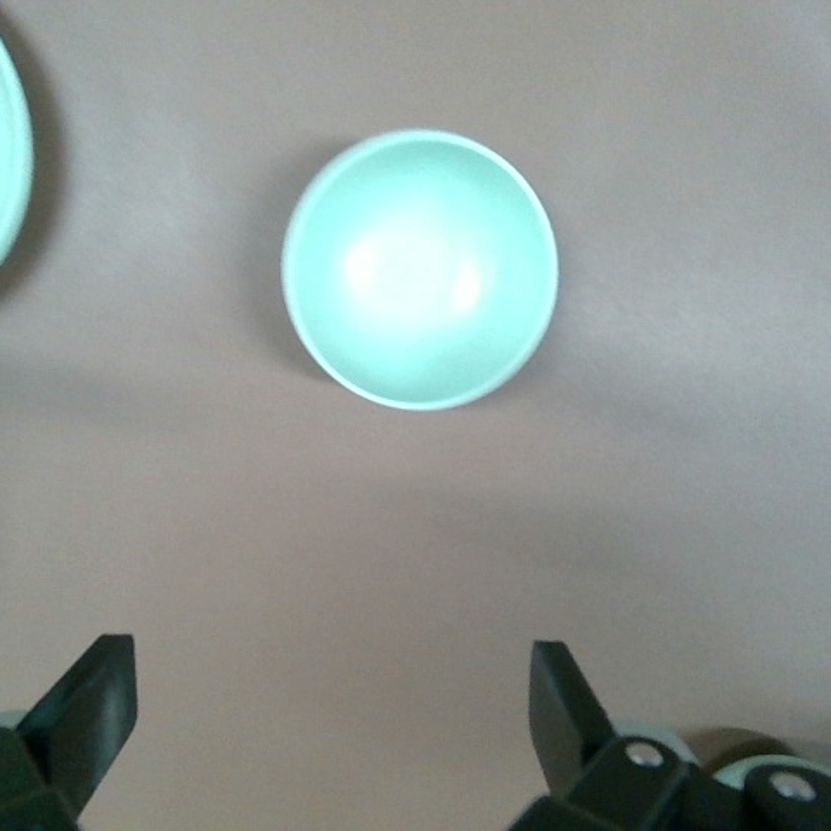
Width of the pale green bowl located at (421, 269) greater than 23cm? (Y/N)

N

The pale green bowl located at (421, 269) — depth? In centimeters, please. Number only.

37.6

